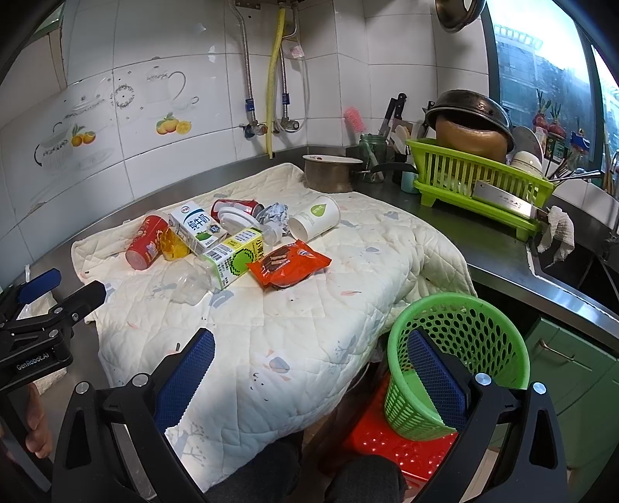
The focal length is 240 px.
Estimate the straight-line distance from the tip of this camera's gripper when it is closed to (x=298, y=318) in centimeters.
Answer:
17.0

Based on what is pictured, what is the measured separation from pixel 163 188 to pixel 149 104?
0.229m

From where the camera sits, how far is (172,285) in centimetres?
35.9

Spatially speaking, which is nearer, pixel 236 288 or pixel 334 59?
pixel 236 288

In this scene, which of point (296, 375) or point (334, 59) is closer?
point (296, 375)

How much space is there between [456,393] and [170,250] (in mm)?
479

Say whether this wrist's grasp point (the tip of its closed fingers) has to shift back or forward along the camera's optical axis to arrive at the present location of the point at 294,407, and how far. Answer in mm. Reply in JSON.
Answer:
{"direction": "forward", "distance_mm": 95}

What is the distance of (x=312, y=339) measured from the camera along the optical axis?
269 millimetres

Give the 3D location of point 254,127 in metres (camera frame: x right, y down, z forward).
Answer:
(-0.158, -0.397, 0.605)

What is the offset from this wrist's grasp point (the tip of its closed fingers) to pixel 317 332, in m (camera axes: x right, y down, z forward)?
(0.010, 0.046, 0.147)

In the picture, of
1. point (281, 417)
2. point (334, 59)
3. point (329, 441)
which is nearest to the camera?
point (281, 417)

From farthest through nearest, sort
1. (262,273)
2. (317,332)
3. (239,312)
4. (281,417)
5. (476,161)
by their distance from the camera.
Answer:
(476,161) → (262,273) → (239,312) → (317,332) → (281,417)

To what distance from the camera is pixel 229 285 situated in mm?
359

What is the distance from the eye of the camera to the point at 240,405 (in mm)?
200

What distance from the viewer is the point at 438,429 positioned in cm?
26.5

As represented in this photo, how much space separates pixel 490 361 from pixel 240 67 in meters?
0.985

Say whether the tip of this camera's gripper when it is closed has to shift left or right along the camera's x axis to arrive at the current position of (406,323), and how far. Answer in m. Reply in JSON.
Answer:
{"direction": "right", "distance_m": 0.164}

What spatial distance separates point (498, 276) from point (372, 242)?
0.864 feet

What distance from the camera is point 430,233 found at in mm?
442

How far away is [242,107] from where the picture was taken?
0.587 m

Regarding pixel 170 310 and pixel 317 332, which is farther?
pixel 170 310

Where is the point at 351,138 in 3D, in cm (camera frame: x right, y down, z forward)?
(15.4, -45.3, 77.1)

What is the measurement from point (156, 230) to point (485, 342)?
2.355ft

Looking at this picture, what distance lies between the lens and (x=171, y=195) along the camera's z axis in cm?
51.9

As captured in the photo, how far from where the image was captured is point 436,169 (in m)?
0.523

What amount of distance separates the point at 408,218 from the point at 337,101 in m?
0.495

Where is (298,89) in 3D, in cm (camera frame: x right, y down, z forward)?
(-3.8, -61.7, 68.6)
